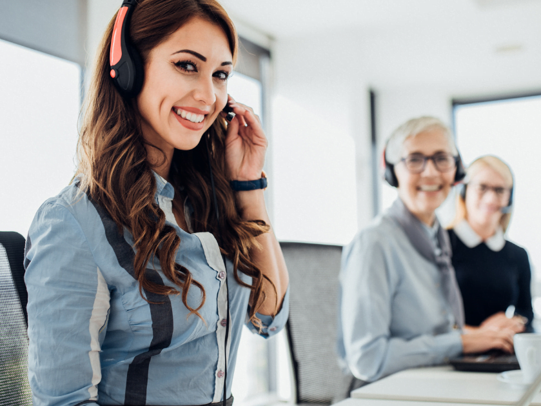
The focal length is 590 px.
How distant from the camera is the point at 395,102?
585 cm

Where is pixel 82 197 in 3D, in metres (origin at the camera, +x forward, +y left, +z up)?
(0.99, 0.31, 0.01)

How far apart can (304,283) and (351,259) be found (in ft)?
0.58

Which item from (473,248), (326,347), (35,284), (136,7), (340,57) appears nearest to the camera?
(35,284)

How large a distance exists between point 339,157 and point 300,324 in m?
3.01

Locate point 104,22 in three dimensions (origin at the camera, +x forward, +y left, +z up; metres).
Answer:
(2.74, 0.74, 0.80)

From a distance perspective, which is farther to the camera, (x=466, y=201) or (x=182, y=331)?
(x=466, y=201)

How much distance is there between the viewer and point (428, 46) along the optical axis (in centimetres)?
465

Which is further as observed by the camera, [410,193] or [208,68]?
[410,193]

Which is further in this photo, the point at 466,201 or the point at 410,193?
the point at 466,201

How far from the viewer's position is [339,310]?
185 cm

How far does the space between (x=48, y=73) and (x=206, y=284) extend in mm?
1934

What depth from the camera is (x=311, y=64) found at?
4513mm

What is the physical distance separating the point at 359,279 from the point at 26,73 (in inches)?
66.6

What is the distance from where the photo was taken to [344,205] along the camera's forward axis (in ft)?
15.4

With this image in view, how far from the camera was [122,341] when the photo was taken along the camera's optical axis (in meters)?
0.98

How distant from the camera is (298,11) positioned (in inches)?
158

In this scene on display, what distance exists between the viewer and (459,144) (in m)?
5.81

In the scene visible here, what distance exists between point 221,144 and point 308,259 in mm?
635

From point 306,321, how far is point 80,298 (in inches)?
37.1

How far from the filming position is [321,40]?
446 cm

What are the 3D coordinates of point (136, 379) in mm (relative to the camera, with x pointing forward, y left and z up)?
(972, 217, -287)

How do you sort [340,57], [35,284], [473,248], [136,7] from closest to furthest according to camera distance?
[35,284]
[136,7]
[473,248]
[340,57]
